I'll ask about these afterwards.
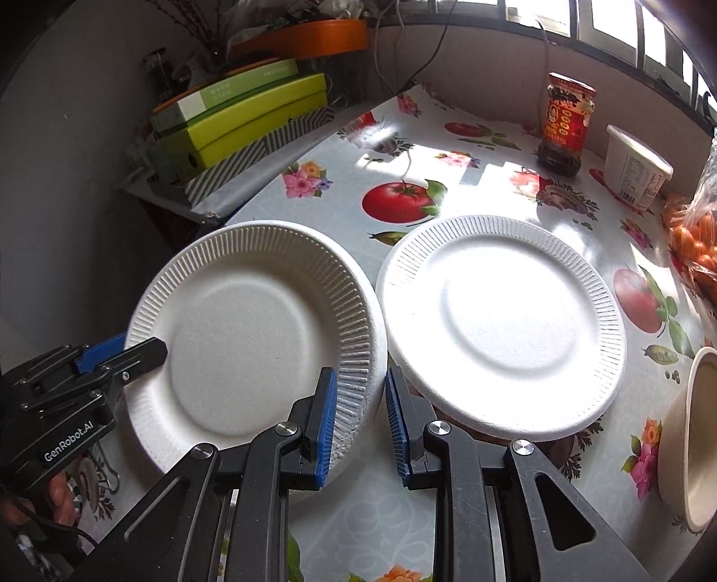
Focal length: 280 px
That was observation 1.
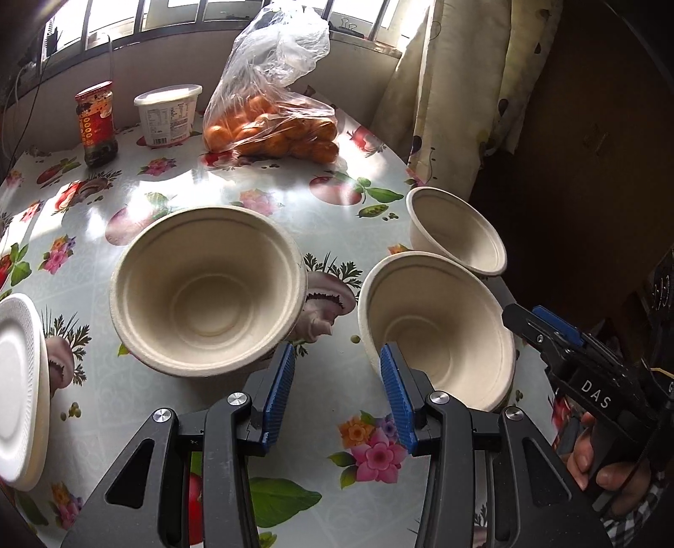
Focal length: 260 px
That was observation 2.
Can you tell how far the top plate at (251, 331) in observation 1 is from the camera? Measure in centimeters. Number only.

15.4

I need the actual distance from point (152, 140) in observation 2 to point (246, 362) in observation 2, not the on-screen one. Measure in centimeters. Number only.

40.2

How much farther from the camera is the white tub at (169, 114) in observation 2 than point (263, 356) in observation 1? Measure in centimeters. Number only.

11.9

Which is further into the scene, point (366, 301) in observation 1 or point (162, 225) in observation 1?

point (162, 225) in observation 1

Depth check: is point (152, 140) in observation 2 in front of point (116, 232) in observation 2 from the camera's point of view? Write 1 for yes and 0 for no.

0

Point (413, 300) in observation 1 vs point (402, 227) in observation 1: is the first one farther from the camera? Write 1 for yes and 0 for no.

0

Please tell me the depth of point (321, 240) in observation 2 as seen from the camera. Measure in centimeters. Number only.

25.1

